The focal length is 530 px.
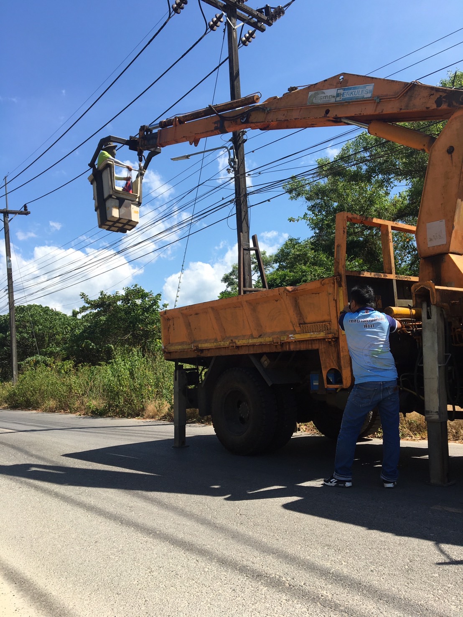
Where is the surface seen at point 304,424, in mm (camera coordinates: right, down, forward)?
(1338, 2116, 9609)

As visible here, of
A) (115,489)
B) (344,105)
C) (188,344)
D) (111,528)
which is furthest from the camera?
(188,344)

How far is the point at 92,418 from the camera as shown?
15.4 m

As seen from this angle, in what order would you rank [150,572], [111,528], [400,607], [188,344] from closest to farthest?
1. [400,607]
2. [150,572]
3. [111,528]
4. [188,344]

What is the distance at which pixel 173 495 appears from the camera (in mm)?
5094

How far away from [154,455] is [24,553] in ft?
12.1

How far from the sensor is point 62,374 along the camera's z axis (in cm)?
2169

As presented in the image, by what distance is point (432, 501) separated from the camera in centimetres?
448

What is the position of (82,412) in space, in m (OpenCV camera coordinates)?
(-4.87, 3.40, 17.16)

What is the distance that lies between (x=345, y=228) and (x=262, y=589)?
415 centimetres

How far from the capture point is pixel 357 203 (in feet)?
50.2

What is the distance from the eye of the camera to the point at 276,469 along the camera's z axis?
19.8ft

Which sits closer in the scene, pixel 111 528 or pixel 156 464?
pixel 111 528

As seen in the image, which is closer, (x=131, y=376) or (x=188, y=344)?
(x=188, y=344)

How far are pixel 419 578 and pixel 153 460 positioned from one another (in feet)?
15.0

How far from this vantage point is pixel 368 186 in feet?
52.3

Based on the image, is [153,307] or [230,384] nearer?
[230,384]

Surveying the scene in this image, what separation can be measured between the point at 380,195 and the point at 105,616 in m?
14.3

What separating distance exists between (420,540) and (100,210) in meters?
6.20

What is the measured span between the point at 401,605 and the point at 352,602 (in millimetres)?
249

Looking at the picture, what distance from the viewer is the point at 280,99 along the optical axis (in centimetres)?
749

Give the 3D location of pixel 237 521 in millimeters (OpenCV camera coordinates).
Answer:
(45, 1701, 4199)

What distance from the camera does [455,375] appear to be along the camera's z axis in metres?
5.26
